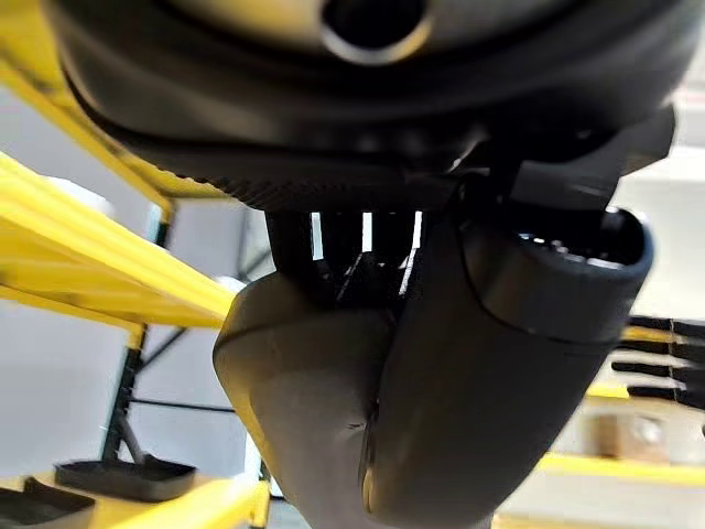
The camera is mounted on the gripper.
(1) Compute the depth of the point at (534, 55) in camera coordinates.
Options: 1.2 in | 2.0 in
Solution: 2.0 in
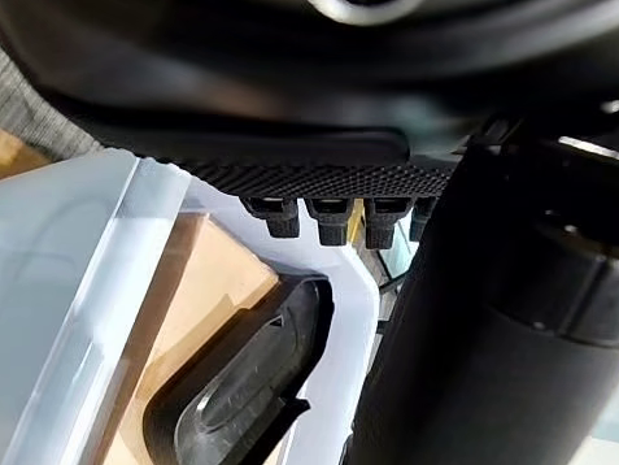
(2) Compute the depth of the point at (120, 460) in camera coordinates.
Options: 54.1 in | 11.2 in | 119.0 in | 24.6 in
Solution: 11.2 in
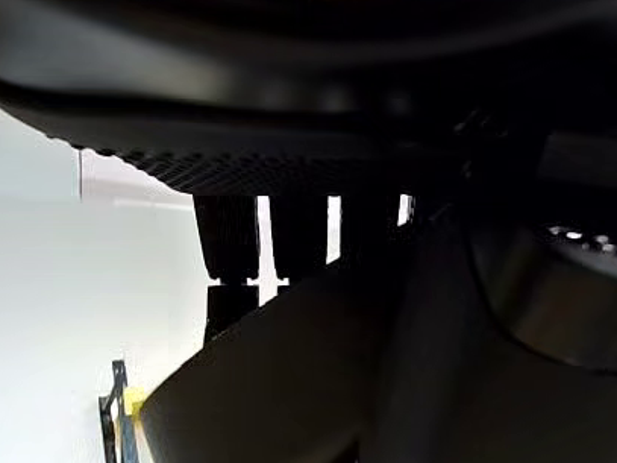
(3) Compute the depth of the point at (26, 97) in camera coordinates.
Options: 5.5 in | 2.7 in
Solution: 2.7 in
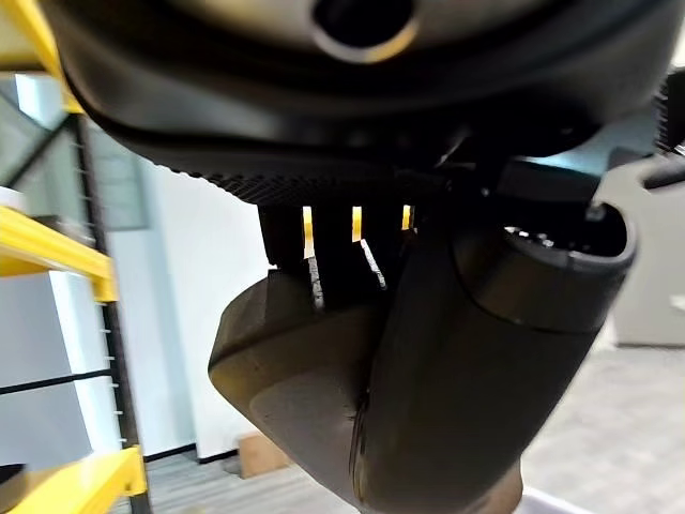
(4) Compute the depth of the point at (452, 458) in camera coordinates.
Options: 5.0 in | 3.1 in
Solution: 3.1 in
